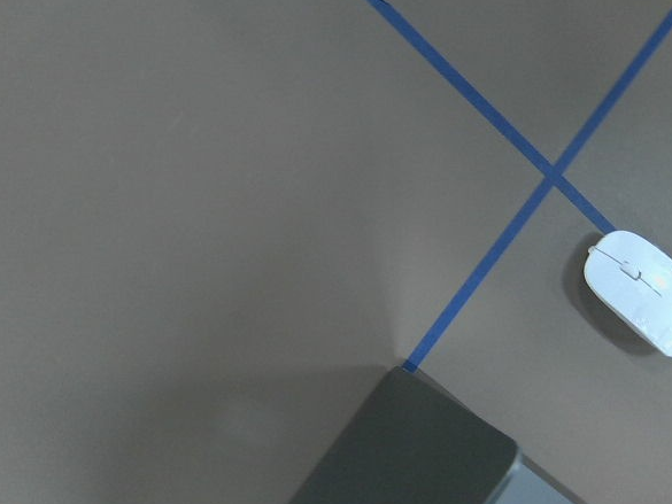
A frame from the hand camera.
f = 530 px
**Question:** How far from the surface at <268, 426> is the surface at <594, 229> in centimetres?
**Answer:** 27.9 cm

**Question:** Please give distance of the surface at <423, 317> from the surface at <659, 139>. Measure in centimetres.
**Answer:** 23.8 cm

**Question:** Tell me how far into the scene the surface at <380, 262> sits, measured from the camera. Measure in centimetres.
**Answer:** 36.6 cm

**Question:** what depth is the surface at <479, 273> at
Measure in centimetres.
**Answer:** 38.3 cm

